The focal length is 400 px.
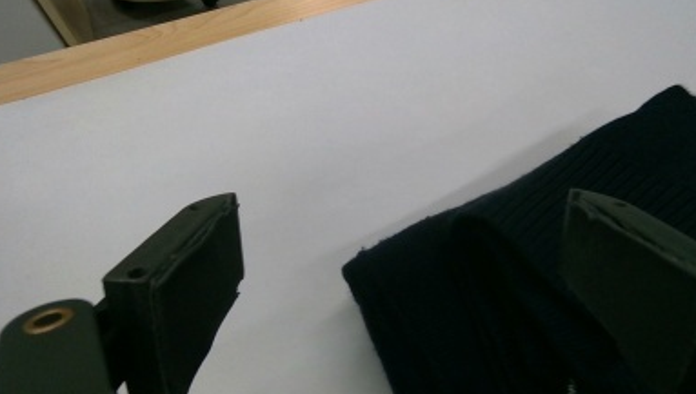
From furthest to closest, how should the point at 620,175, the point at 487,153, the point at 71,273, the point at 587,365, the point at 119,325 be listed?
the point at 487,153, the point at 71,273, the point at 620,175, the point at 587,365, the point at 119,325

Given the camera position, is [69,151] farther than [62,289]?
Yes

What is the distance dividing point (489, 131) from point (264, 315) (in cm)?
16.3

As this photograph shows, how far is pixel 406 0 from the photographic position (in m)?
0.333

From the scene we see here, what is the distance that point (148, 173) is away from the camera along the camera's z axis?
225 mm

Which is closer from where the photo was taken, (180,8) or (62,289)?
(62,289)

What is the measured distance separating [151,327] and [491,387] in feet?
0.386

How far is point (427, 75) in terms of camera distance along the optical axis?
0.269m

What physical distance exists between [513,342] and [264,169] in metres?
0.151

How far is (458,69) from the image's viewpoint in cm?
27.2

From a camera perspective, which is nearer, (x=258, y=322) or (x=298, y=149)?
(x=258, y=322)

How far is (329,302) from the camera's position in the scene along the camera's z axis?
0.175 metres

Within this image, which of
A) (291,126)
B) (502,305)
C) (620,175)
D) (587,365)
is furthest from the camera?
(291,126)

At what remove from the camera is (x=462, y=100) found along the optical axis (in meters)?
0.252

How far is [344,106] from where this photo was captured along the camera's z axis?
9.94 inches

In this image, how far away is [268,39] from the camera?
30.4 centimetres

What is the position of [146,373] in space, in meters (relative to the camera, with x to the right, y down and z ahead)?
(-0.033, 0.029, 0.066)

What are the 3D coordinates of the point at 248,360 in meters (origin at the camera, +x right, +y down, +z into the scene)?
(-0.040, 0.066, 0.161)

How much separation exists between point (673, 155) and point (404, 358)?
0.150 m

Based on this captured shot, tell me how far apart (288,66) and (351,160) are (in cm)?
10.3

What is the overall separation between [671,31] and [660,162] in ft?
0.657

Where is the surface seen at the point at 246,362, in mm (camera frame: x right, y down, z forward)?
(-41, 67, 161)

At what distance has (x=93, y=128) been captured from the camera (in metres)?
0.250
